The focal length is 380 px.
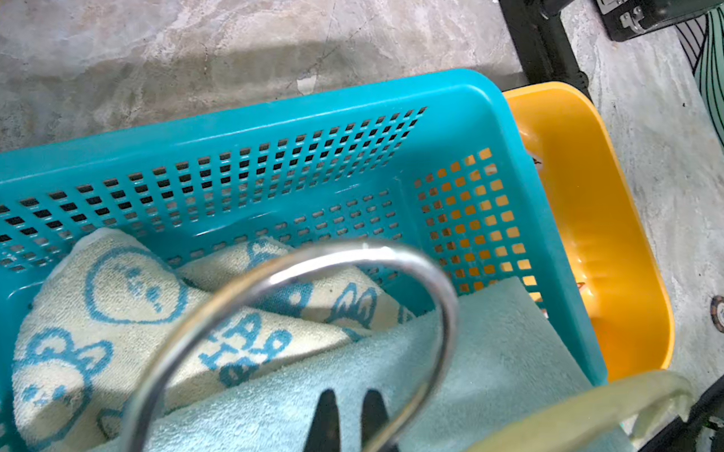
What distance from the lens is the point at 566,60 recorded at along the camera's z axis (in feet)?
1.221

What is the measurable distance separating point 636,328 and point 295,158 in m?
0.341

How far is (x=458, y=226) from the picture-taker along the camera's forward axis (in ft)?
0.965

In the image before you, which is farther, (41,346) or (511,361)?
(511,361)

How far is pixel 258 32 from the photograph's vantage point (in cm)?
29.3

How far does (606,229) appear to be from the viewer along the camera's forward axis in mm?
365

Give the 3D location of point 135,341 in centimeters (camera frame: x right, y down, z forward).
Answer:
(-11.9, 5.6, 20.2)

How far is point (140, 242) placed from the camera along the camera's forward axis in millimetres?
236

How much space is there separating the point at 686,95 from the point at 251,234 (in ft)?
1.959

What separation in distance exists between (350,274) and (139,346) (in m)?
0.130

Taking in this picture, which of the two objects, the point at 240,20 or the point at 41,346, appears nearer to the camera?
the point at 41,346

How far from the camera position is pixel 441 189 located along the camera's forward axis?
0.970ft

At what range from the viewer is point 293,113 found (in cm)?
19.1

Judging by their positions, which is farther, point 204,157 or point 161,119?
point 161,119

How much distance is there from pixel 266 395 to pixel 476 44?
35.4cm

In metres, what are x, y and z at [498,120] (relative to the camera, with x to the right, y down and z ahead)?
(0.088, -0.064, 0.242)

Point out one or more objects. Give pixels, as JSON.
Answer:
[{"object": "metal hook", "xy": [285, 276]}]

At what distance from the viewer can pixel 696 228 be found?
48.5 centimetres
